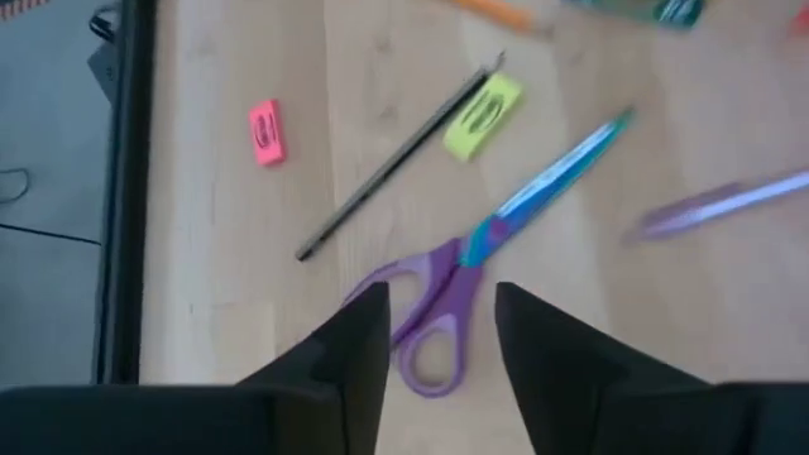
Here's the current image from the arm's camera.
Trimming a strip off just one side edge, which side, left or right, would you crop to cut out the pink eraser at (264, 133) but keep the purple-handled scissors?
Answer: left
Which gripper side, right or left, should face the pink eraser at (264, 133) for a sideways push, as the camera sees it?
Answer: left
